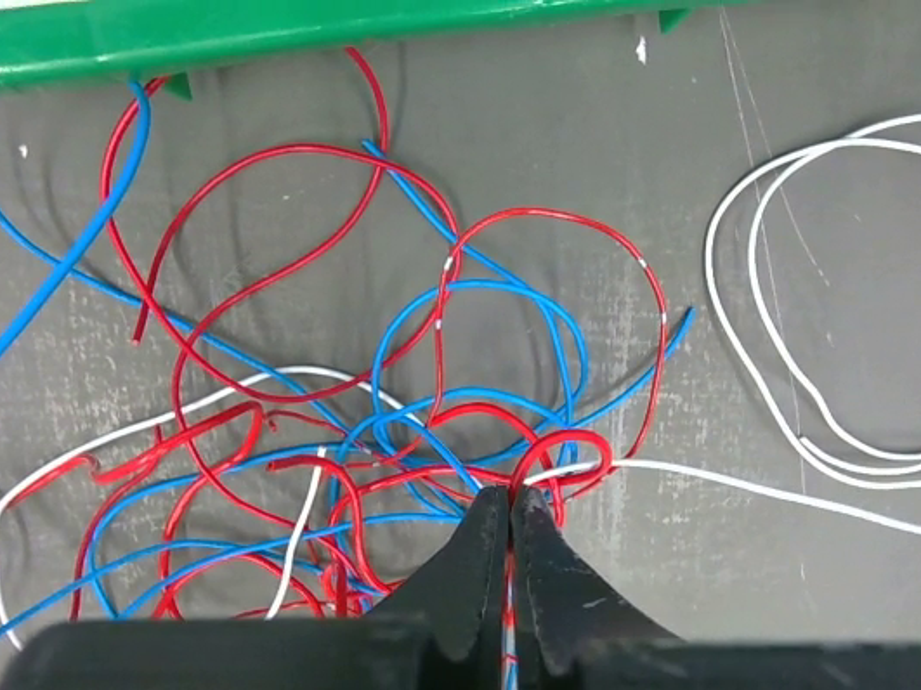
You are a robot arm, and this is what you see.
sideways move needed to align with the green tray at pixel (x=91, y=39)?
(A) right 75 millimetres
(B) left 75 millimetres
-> B
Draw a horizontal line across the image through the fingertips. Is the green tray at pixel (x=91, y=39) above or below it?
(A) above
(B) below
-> A
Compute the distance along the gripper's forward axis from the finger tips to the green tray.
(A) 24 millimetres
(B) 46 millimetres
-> B
